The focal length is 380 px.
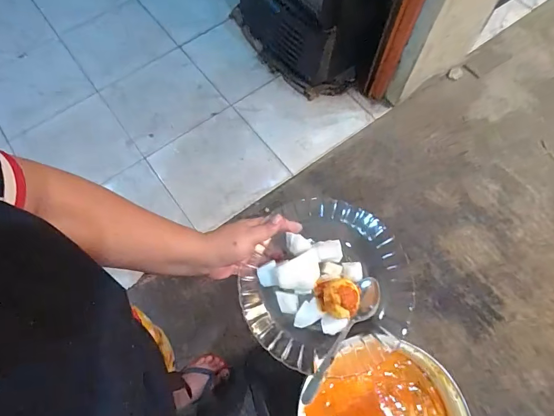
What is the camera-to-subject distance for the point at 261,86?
5.293ft

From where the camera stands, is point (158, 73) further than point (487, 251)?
Yes

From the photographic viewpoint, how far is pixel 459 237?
53.91 inches

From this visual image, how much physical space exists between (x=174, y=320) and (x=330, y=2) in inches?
47.15

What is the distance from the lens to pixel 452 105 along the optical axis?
160.7 centimetres

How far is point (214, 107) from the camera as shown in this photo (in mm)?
1529

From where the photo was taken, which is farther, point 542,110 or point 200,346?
point 542,110

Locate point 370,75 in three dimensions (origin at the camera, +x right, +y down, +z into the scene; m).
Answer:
(0.366, -0.524, 1.534)

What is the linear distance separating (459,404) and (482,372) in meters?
0.772

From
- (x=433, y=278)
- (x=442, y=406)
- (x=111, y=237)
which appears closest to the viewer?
(x=111, y=237)

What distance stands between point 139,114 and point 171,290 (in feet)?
2.465

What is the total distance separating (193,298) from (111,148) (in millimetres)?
712

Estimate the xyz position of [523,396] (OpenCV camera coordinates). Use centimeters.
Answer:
(72.5, 55.9, 118.6)

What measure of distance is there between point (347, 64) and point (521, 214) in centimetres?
84.9

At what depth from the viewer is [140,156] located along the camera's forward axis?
56.89 inches

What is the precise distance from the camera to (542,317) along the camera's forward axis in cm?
129.5

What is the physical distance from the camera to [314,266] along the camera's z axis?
0.469 meters

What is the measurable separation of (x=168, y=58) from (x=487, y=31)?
4.667ft

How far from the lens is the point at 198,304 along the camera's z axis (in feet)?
4.055

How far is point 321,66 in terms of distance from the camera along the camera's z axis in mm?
1497

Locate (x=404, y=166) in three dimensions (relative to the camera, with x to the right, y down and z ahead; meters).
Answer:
(0.469, -0.155, 1.455)

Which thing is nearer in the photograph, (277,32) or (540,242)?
(540,242)

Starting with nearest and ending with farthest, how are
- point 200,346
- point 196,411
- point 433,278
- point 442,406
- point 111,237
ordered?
point 111,237
point 442,406
point 196,411
point 200,346
point 433,278
